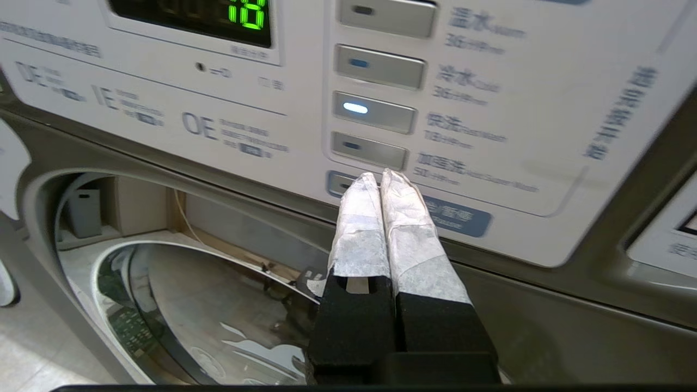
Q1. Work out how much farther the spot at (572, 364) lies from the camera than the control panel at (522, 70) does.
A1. 6.6 cm

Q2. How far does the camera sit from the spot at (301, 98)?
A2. 12.8 cm

